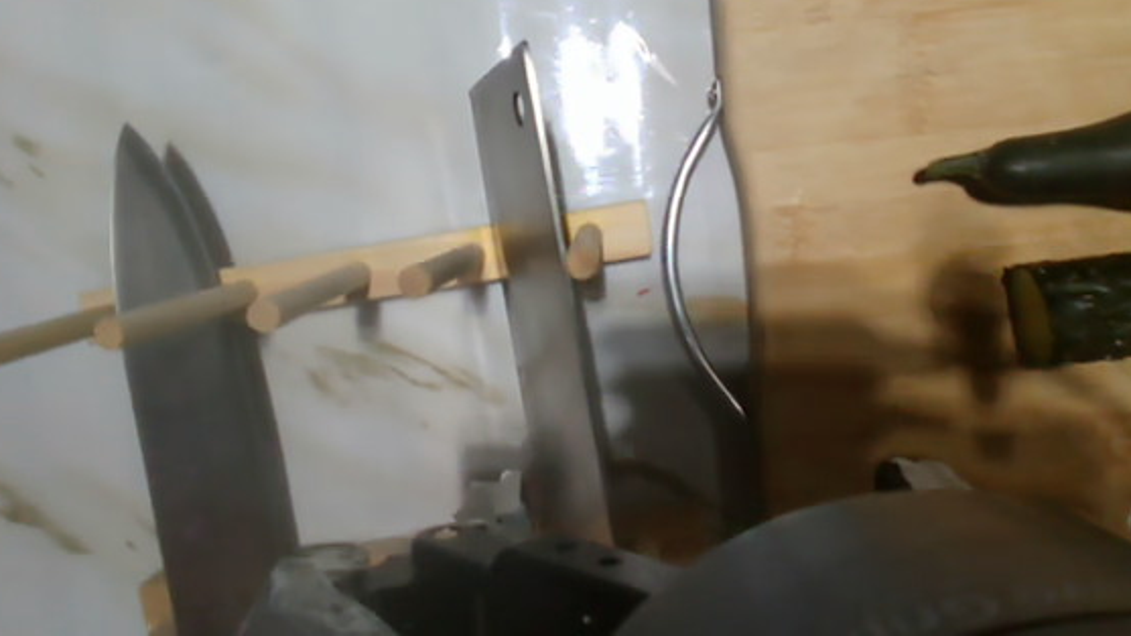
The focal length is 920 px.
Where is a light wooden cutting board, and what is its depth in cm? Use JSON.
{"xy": [939, 27], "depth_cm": 30.9}
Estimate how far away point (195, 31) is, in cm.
34.5
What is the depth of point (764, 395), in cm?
32.3
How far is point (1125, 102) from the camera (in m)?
0.306
